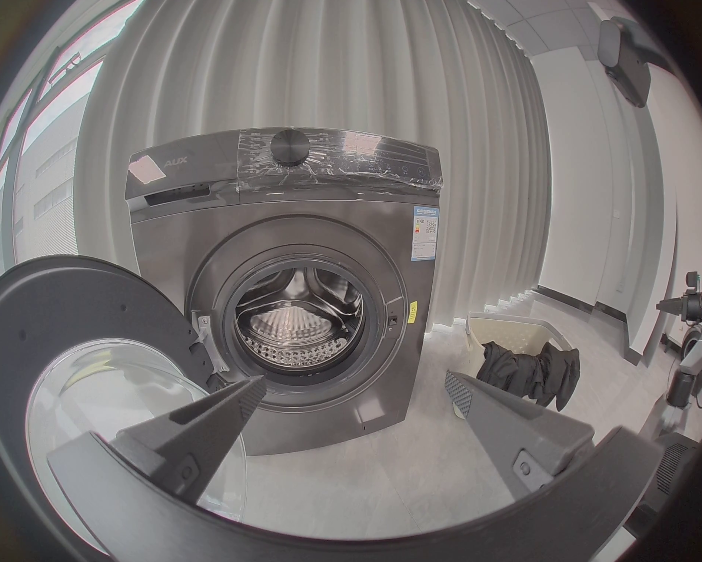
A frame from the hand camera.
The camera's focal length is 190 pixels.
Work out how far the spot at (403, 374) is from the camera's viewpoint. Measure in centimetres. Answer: 48.7 cm
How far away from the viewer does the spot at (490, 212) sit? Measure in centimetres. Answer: 106.3 cm
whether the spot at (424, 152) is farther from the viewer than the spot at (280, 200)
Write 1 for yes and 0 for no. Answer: 1
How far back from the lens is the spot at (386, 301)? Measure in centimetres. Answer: 40.2 cm
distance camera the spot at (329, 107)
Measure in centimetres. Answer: 59.8 cm
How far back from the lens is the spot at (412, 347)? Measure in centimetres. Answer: 46.2 cm
